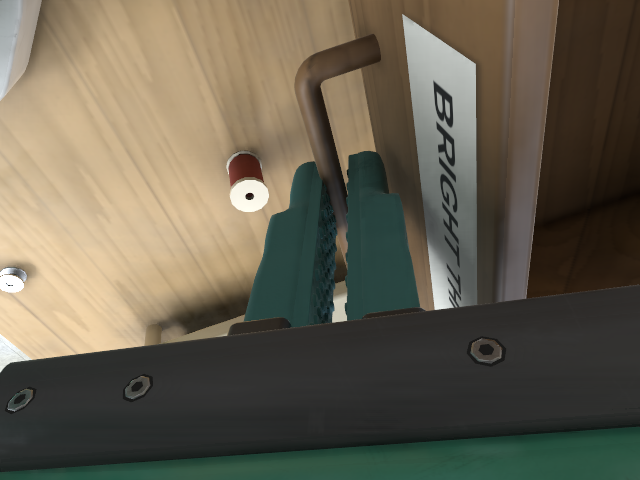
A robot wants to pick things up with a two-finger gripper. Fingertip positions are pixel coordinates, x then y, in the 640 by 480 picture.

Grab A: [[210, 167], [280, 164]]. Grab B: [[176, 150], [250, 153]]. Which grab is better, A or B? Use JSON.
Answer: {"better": "A", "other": "finger_hits_object"}

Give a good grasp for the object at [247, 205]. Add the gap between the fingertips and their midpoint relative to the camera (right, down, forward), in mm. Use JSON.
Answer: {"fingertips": [[214, 180], [276, 170]], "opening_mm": 50, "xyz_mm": [-61, -53, 364]}

